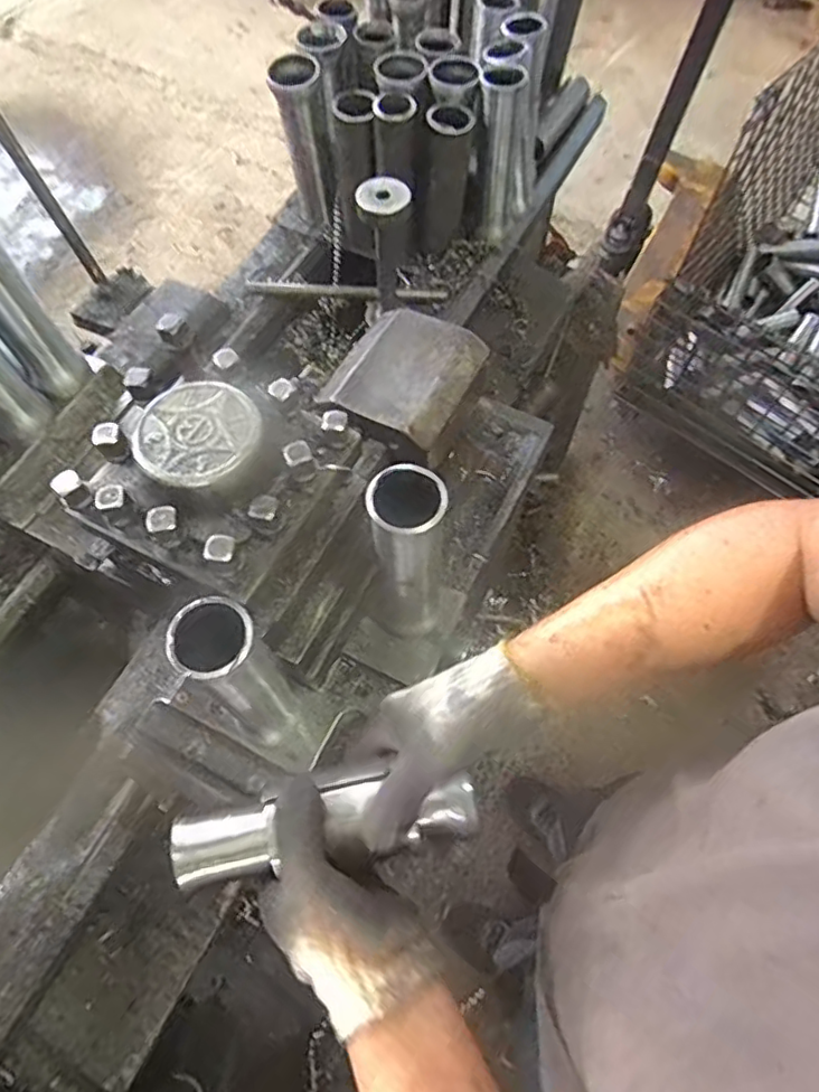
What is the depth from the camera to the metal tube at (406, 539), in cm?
50.4
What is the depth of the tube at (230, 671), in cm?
48.4
